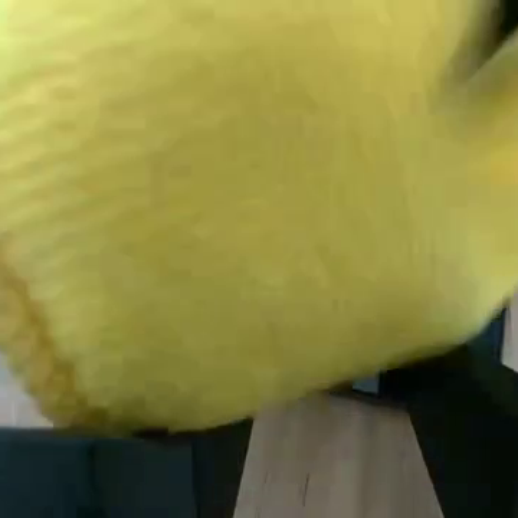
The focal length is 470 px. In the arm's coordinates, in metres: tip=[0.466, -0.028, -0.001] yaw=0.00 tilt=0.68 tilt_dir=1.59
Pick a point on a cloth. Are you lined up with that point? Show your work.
Cloth: at (256, 202)
Where the gripper would land if it went straight down: (330, 345)
Offset right in the image ≈ -0.013 m
Offset up in the image ≈ 0.013 m
Image right, in the arm's axes = (cos(yaw), sin(yaw)) = (cos(0.00), sin(0.00)) = (1.000, 0.000)
Image up, in the arm's axes = (-sin(yaw), cos(yaw)) = (0.000, 1.000)
Move = offset right * image right + offset up * image up = -0.013 * (1.000, 0.000) + 0.013 * (0.000, 1.000) = (-0.013, 0.013) m
Target = tip + move = (0.466, -0.028) + (-0.013, 0.013) = (0.453, -0.015) m
Distance to move = sqrt((-0.013)^2 + 0.013^2) = 0.018 m
Lined up (within 0.02 m)? 0.018 < 0.02, so yes
